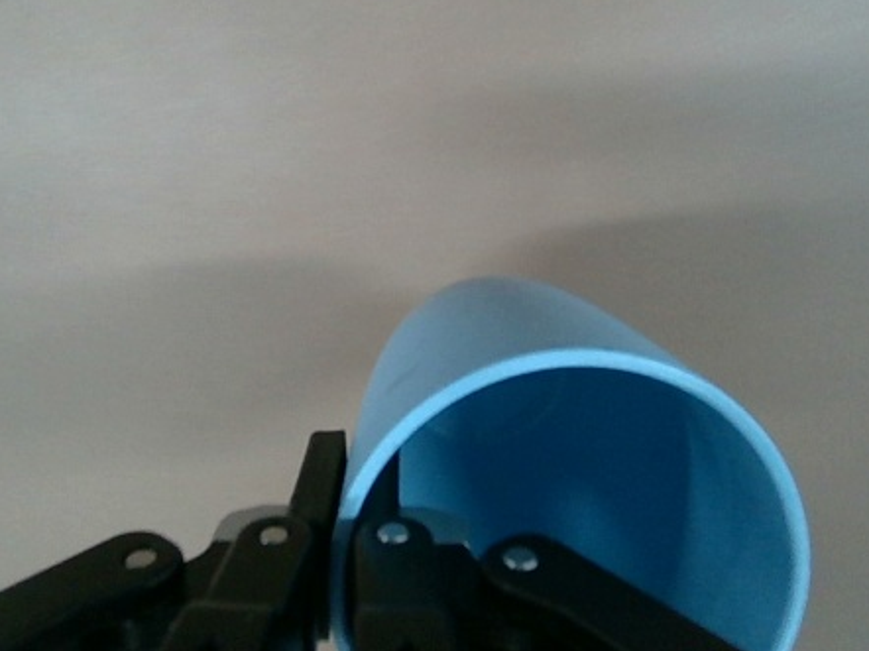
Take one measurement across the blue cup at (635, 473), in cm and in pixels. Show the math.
Real span ≈ 7.2 cm
Opposite edges: (349, 472), (792, 474)
Span in the image = sqrt((792 - 349)^2 + (474 - 472)^2) = 443 px
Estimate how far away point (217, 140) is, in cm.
28.9
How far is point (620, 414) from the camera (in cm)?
20.2
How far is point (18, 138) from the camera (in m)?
0.289
